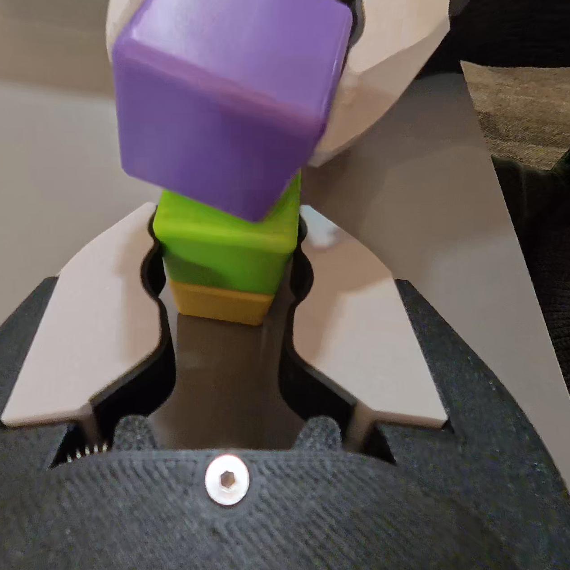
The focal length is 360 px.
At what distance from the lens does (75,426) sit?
0.199 ft

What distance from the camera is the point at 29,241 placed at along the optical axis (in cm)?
16.7

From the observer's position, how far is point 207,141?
71 mm

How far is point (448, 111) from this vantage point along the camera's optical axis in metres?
0.268

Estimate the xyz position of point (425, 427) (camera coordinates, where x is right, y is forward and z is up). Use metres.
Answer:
(0.022, 0.069, -0.023)

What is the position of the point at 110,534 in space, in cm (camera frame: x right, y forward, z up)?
(-2.2, 4.7, -3.0)

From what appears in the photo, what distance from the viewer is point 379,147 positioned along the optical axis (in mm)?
241

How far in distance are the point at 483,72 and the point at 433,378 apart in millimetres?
1859

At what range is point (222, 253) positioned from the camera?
107mm

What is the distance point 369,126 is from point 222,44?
0.043 meters

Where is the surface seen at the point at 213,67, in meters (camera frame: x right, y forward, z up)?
(-0.013, 0.059, 0.040)

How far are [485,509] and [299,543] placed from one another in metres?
0.028

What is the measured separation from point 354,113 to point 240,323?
0.116 meters

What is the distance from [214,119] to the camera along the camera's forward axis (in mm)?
65

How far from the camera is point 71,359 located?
0.224ft

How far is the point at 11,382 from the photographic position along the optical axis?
0.207ft
